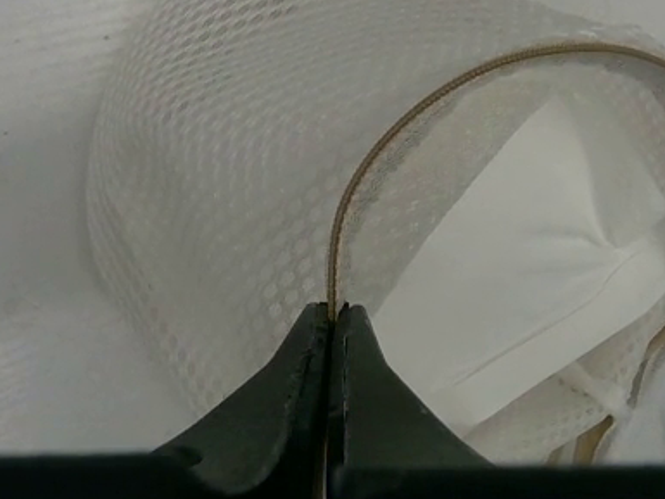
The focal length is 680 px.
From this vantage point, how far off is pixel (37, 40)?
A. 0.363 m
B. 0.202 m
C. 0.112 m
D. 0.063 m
B. 0.202 m

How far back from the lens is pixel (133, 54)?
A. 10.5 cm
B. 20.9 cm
B. 20.9 cm

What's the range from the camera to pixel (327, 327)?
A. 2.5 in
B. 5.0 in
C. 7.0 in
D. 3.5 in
B. 5.0 in

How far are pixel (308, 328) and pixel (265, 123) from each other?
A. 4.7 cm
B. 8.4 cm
B. 8.4 cm

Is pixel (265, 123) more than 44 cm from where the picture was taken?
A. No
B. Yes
A. No

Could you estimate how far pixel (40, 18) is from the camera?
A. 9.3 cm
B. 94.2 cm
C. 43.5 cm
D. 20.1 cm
D. 20.1 cm

